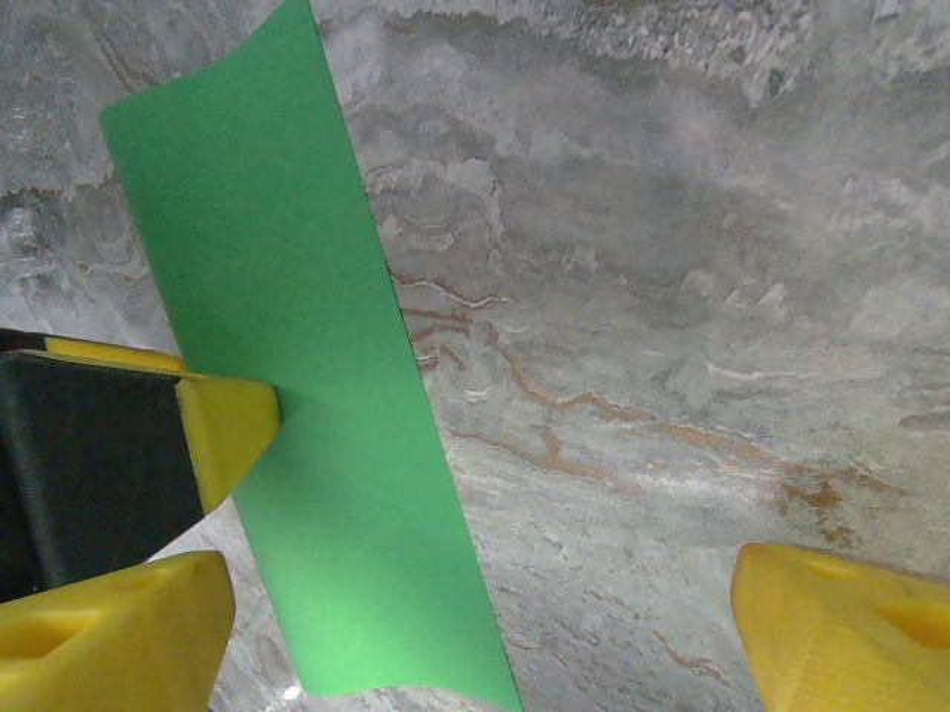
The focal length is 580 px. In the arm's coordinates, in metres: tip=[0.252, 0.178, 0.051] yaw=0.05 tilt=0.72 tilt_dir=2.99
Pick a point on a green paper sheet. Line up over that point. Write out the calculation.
Green paper sheet: at (235, 162)
Where the gripper would land: (600, 483)
Gap right in the picture ≈ -0.120 m
Gap up in the picture ≈ 0.067 m
Picture right, in the arm's axes = (cos(yaw), sin(yaw)) = (cos(0.05), sin(0.05)) = (0.999, 0.050)
Picture up, in the arm's axes = (-sin(yaw), cos(yaw)) = (-0.050, 0.999)
Move = gap right · picture right + gap up · picture up = -0.120 · (0.999, 0.050) + 0.067 · (-0.050, 0.999) = (-0.123, 0.061) m
Target = tip + move = (0.252, 0.178) + (-0.123, 0.061) = (0.129, 0.239) m
Distance to move = √((-0.123)² + 0.061²) = 0.137 m
Already lined up (within 0.02 m)? 0.137 ≥ 0.02, so no
